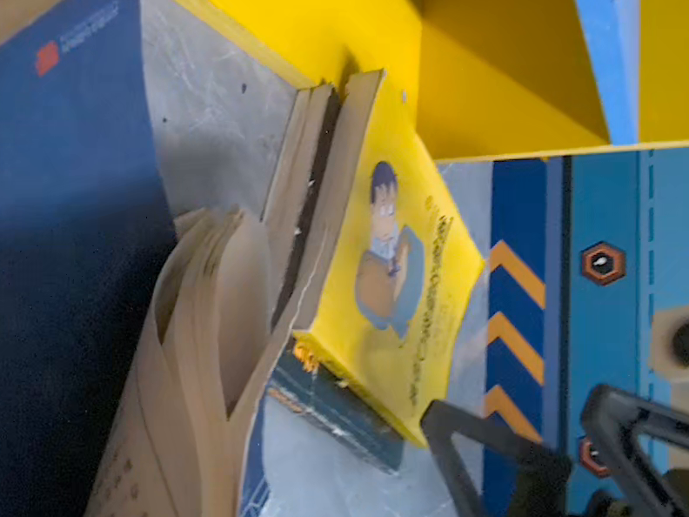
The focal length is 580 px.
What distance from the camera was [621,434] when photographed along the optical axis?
20.2 centimetres

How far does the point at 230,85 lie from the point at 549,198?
589 millimetres

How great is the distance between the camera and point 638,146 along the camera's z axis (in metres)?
0.40

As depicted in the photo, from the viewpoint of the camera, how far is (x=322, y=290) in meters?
0.28

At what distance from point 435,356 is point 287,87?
0.21m

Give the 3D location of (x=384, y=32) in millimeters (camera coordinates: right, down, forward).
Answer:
(22, -138, 393)

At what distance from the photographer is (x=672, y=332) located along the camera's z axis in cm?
30.3

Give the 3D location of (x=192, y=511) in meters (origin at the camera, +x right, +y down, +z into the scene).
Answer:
(-0.025, 0.038, 0.092)

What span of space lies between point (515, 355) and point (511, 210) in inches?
6.55

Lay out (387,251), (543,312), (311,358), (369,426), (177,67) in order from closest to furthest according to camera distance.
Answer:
1. (177,67)
2. (311,358)
3. (387,251)
4. (369,426)
5. (543,312)

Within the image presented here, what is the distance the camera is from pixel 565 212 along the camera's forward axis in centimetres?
76.4

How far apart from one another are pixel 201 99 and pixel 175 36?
2.7 centimetres

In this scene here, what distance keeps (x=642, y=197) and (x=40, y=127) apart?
2.399 feet

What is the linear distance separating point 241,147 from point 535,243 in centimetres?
57.2

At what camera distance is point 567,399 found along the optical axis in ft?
2.43

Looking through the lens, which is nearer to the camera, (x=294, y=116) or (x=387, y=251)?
(x=294, y=116)

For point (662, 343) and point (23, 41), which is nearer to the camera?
point (23, 41)

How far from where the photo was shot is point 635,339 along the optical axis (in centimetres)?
72.3

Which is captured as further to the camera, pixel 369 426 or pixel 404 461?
pixel 404 461

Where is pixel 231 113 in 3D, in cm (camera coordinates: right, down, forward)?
(-5.3, -6.2, 26.1)

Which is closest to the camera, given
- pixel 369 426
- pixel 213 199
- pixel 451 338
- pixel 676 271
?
pixel 213 199

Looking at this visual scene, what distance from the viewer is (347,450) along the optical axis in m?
0.38

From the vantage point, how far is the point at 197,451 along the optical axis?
3.83 inches
